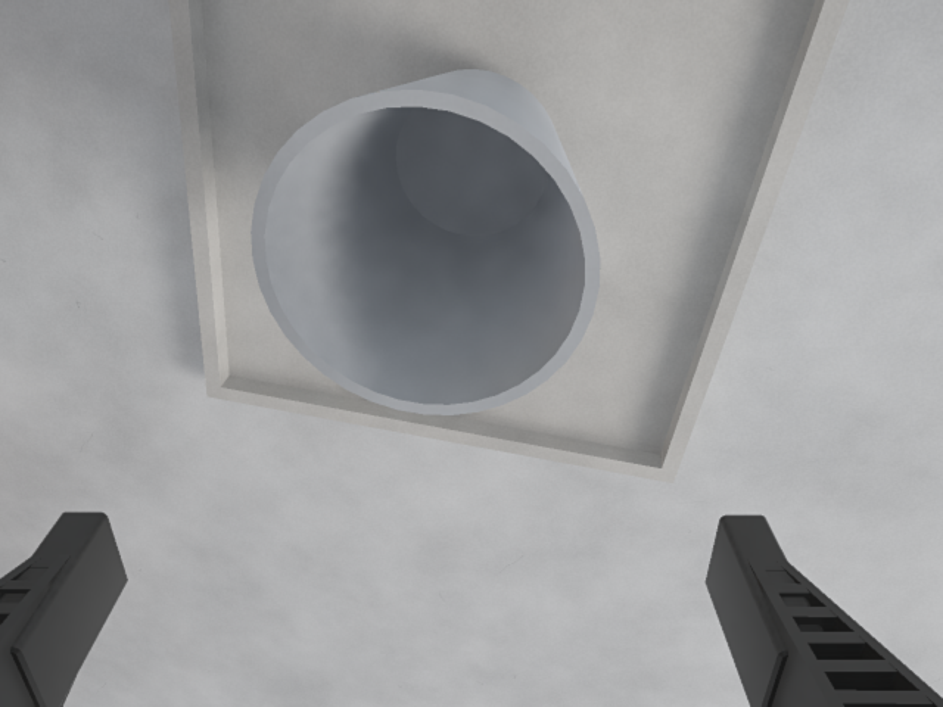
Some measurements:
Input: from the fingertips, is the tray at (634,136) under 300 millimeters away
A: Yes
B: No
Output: A: Yes
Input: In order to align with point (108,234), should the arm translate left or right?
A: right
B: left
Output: B: left
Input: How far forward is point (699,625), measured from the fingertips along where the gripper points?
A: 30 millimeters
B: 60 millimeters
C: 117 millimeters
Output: C: 117 millimeters
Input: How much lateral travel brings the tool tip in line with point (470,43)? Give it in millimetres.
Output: 10 millimeters right
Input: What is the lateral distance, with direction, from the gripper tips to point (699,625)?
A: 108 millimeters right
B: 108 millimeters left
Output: A: 108 millimeters right
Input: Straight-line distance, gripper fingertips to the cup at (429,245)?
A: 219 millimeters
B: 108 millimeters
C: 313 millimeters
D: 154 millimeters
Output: B: 108 millimeters
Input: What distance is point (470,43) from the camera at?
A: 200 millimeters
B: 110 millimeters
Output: A: 200 millimeters
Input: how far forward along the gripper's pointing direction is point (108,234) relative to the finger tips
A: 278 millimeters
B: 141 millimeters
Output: B: 141 millimeters
